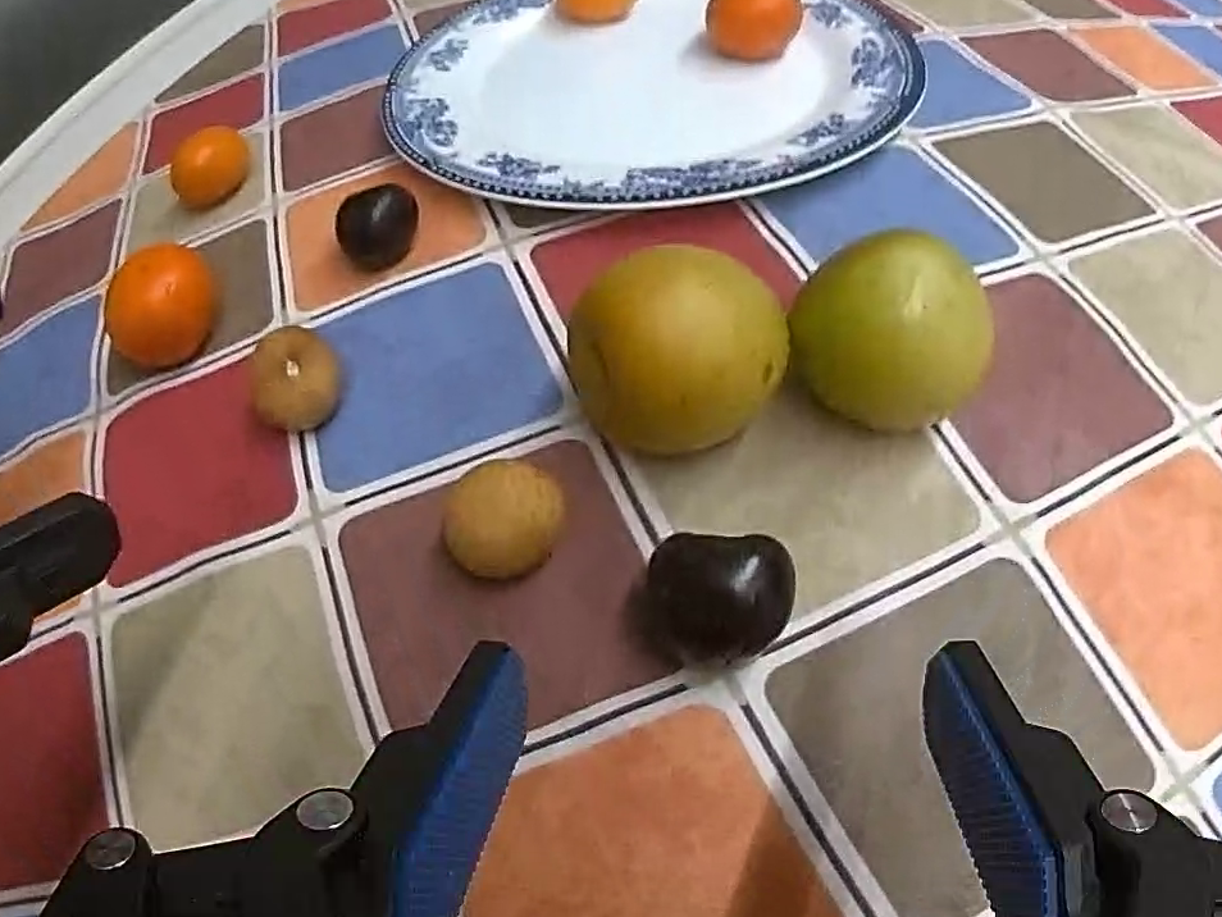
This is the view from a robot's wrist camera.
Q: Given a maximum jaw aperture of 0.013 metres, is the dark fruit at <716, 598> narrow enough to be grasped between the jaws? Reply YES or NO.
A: NO
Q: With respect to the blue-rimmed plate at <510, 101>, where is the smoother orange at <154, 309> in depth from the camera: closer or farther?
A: closer
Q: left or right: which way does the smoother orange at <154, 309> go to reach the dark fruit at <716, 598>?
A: right
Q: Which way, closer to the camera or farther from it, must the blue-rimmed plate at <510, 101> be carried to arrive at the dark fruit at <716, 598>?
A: closer
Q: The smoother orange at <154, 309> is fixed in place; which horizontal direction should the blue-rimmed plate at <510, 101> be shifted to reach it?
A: left
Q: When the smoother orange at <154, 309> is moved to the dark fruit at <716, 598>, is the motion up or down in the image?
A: down
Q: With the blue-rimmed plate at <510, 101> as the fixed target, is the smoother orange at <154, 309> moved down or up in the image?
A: up
